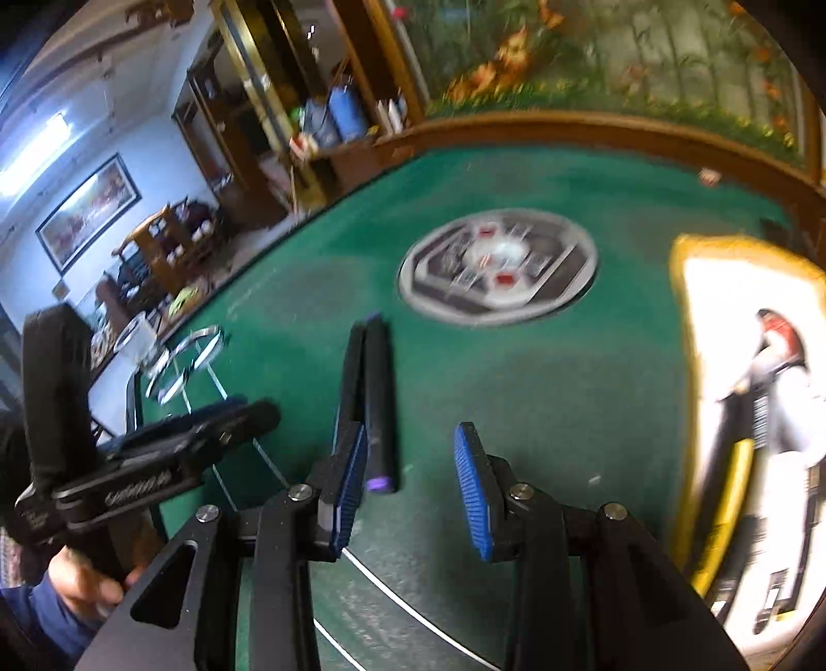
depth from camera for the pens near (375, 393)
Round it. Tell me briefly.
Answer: Maybe 0.20m.
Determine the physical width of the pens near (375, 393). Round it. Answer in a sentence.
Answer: I'd say 0.02m.
